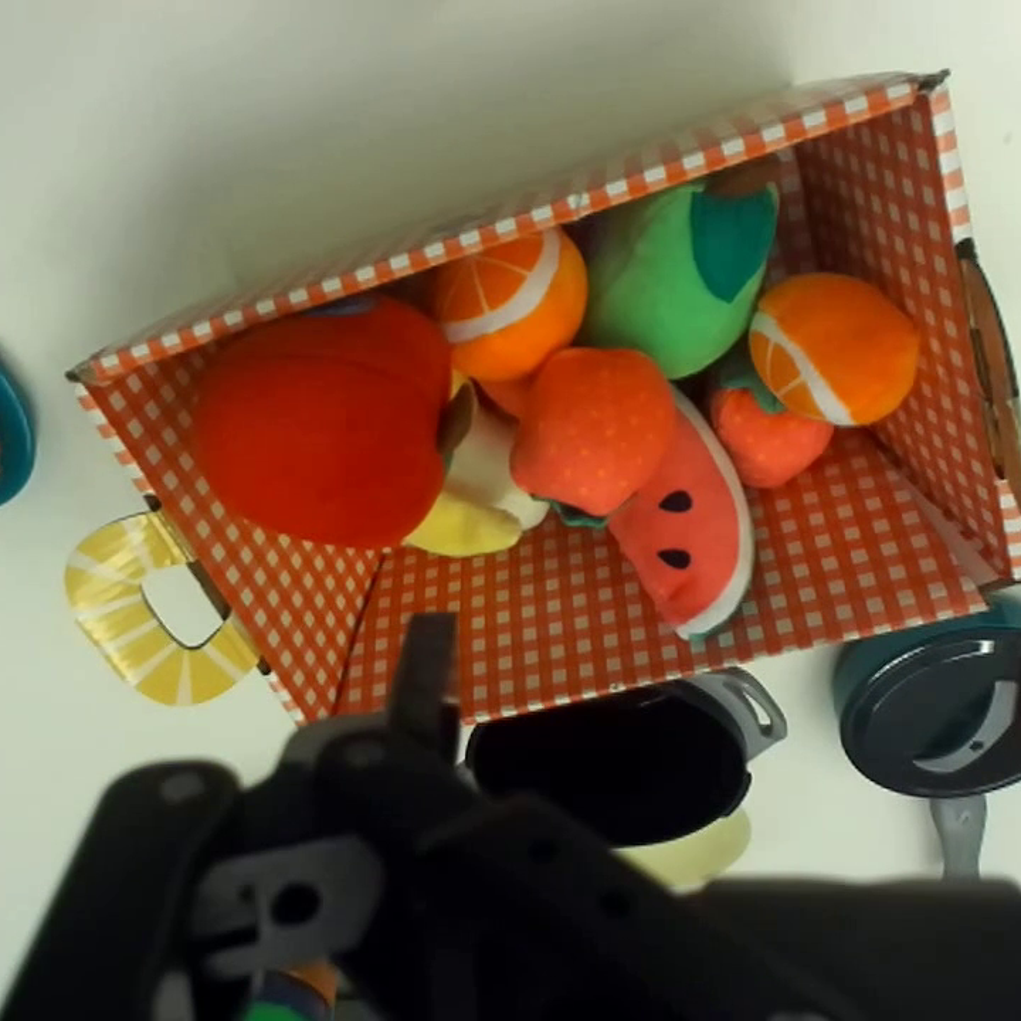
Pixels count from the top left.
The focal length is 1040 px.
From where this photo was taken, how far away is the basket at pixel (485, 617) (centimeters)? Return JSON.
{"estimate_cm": 43.3}
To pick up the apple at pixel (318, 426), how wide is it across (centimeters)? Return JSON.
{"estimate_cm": 7.3}
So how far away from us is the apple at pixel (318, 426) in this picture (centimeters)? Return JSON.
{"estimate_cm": 28.6}
